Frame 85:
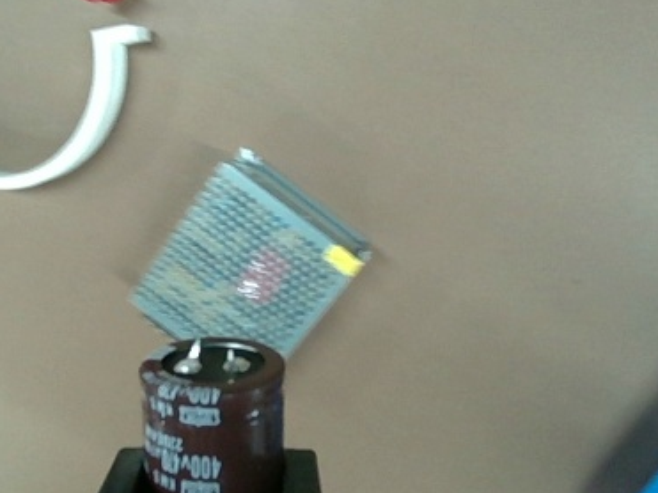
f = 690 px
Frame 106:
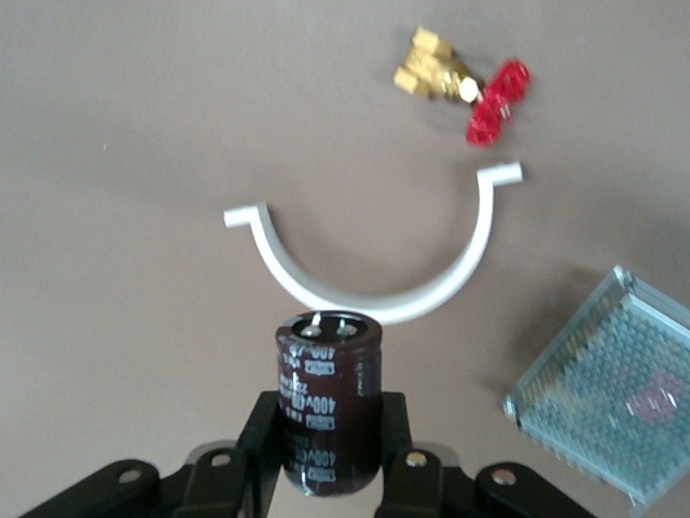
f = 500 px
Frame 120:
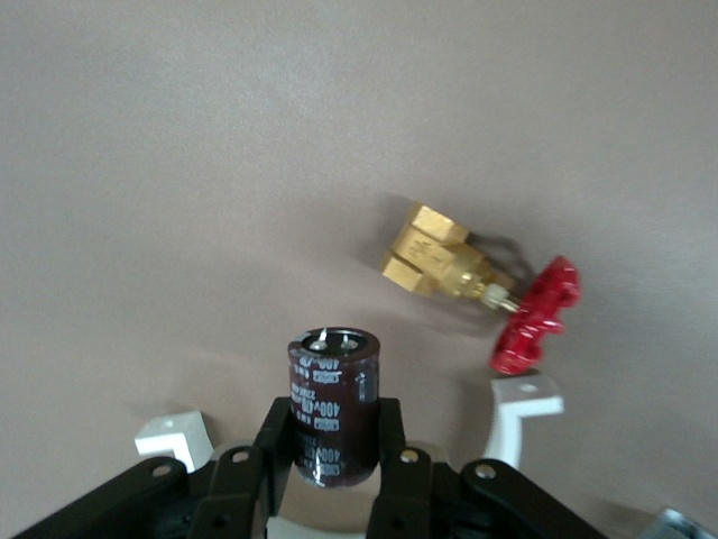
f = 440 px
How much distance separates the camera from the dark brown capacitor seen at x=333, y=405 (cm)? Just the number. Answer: 13.4
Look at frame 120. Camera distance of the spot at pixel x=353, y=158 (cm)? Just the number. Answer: 19.5
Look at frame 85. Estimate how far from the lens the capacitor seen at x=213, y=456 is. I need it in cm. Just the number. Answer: 12.8
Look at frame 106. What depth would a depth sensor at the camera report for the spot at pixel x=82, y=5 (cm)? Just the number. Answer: 35.0
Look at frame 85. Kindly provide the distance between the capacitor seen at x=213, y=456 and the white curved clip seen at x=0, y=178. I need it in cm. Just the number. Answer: 36.8
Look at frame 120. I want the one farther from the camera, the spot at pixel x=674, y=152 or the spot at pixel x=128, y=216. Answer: spot at pixel x=128, y=216
